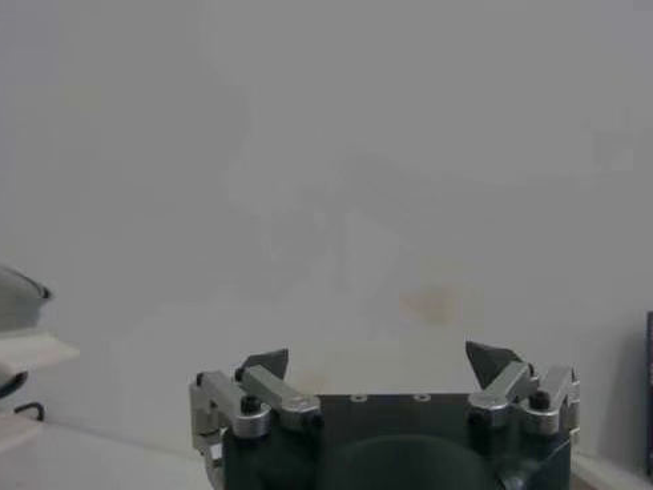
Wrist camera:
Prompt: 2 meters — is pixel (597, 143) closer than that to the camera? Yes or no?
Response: Yes.

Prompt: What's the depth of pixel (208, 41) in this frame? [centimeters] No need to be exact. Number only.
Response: 73

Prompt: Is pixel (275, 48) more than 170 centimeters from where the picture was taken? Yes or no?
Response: No.

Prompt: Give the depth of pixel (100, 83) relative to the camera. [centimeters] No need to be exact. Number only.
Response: 71

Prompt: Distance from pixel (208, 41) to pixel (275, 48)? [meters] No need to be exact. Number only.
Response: 0.11

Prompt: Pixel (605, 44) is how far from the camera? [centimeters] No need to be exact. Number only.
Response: 77

